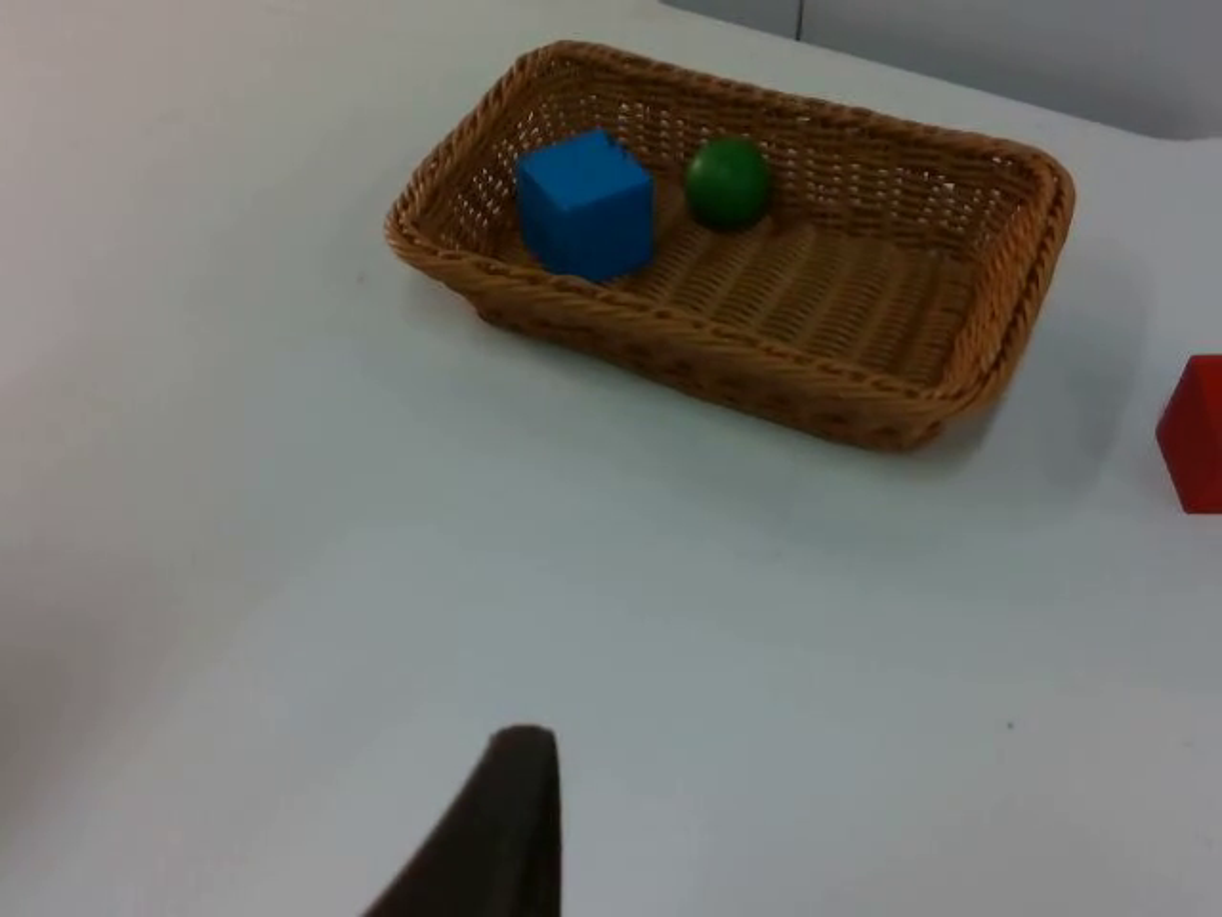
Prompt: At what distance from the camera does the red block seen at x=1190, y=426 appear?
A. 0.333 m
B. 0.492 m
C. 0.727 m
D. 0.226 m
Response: B

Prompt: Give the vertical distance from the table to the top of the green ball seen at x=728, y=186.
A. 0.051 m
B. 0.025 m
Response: A

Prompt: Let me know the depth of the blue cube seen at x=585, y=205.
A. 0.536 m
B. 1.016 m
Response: A

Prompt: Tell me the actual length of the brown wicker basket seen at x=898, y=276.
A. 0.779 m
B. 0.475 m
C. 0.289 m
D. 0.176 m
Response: C

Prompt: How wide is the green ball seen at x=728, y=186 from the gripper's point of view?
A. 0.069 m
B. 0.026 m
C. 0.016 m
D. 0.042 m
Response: D

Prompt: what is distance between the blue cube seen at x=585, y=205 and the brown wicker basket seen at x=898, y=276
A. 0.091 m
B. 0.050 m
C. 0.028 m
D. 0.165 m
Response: D

